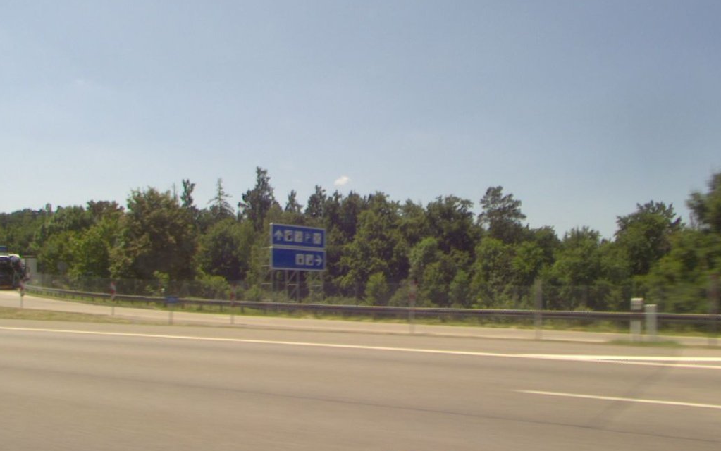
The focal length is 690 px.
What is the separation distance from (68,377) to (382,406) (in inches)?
212

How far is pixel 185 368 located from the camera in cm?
1141

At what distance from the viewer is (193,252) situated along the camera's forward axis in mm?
57697

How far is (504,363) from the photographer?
11.9m

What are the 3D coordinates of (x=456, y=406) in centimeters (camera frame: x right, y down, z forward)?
(111, 203, 797)

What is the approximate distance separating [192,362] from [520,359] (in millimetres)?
5969

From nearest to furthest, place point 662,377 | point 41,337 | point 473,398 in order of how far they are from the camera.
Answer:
point 473,398, point 662,377, point 41,337

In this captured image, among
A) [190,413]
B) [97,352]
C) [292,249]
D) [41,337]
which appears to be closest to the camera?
[190,413]

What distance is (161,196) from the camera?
186ft

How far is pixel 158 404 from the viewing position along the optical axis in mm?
8184

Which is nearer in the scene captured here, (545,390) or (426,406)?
(426,406)

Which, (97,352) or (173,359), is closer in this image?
(173,359)

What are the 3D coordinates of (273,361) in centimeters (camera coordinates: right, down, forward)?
(-157, 238, 1235)

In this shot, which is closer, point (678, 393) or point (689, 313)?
point (678, 393)

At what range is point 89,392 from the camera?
9.04m

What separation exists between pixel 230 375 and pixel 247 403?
94.8 inches

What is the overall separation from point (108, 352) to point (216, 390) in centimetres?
575

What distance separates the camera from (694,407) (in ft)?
26.1

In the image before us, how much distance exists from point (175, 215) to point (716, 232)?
41.3m

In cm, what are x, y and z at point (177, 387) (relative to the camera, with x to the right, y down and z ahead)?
(-254, 216, 942)

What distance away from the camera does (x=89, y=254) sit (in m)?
67.1

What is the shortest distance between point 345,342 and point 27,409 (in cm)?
870

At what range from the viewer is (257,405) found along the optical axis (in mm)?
8050
